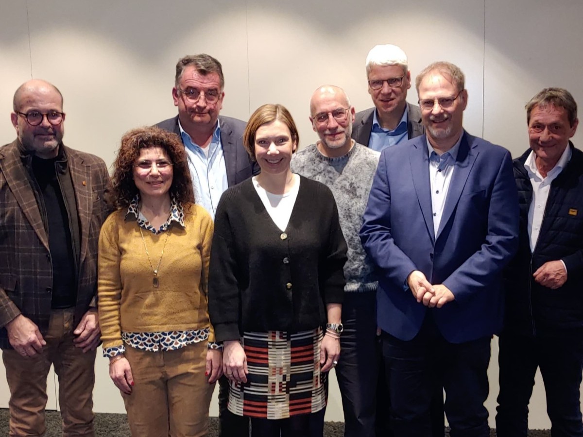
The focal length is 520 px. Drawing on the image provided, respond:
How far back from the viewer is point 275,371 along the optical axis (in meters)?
1.99

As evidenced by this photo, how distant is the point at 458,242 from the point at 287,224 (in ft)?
2.18

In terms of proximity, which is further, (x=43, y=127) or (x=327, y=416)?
(x=327, y=416)

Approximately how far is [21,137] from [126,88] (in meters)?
1.43

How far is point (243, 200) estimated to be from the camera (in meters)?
2.02

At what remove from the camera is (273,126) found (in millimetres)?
1982

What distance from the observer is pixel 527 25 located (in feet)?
10.7

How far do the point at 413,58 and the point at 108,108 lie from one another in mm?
2056

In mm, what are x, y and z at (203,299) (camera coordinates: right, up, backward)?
(-352, -324, -2104)

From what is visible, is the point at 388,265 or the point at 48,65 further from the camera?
the point at 48,65

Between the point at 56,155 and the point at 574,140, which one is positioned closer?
the point at 56,155

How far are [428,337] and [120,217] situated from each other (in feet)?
4.35

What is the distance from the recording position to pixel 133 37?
350 cm

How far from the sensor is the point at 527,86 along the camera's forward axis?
10.9 feet

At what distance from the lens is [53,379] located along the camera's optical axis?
3.75 meters

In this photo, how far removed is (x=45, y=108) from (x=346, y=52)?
1937mm

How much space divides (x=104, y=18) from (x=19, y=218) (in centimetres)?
190

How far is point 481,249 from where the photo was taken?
2031 mm

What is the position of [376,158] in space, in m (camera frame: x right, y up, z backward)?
(0.38, 0.27, -2.32)

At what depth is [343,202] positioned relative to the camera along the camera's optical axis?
2.25m

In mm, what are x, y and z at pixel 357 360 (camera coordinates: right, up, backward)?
(280, -600, -2217)
